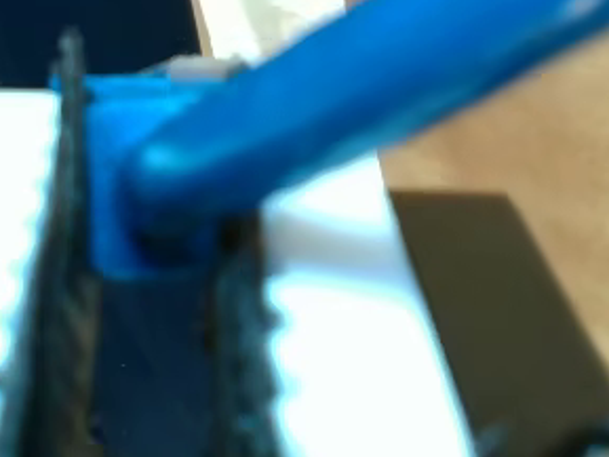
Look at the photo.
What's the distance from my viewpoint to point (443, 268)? 8.6cm
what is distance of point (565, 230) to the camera 33.7cm
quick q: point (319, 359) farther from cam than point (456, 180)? no
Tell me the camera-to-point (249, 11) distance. 33.5cm
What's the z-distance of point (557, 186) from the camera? 32.8cm
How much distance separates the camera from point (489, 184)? 33.8cm
